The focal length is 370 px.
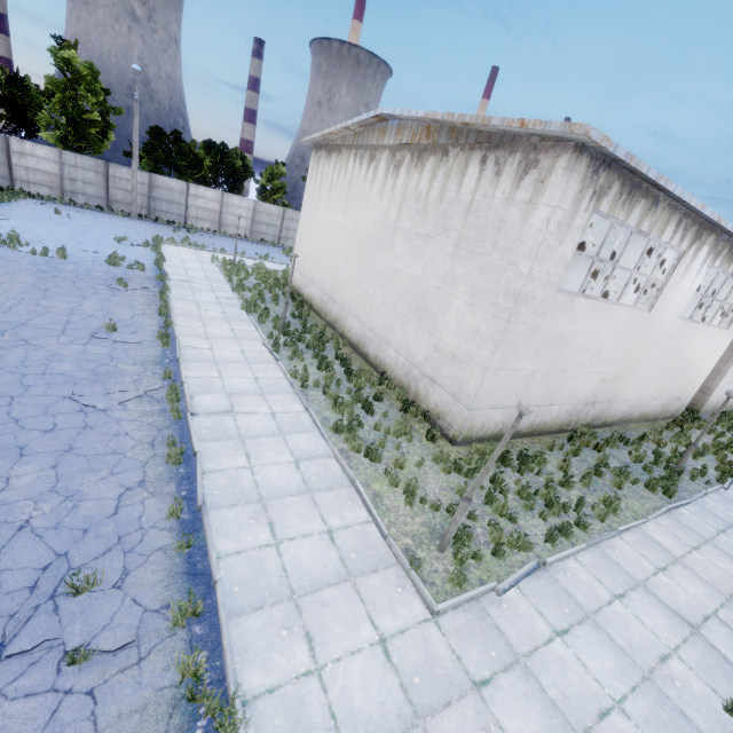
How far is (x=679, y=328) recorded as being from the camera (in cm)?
1429

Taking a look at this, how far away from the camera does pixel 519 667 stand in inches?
217

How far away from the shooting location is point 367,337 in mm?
14977

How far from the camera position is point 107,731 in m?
3.82

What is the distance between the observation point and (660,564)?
27.8 ft

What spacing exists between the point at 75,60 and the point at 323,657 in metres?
40.7

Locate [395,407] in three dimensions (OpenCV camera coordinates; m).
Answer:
(0.96, 1.34, 12.11)

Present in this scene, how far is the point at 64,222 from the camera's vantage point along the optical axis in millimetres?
23062

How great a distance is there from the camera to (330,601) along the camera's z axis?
5660 millimetres

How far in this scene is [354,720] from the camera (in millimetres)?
4422

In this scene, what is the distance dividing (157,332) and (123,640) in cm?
946

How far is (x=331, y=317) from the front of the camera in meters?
17.8

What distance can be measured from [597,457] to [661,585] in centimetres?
502

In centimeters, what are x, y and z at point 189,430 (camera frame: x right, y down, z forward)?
(-399, 143, 827)

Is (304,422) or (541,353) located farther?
(541,353)

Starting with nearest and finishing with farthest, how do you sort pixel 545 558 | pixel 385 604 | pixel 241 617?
pixel 241 617, pixel 385 604, pixel 545 558

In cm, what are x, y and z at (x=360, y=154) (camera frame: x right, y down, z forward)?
(-27, -915, 1579)

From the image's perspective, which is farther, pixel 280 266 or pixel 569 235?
pixel 280 266

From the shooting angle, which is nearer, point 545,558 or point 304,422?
point 545,558

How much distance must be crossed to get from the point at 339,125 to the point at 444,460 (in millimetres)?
15003

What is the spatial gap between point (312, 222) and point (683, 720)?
21142mm

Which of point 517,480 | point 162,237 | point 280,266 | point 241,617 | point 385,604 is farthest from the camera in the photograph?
point 280,266

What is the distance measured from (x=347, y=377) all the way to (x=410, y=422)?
2.95 metres
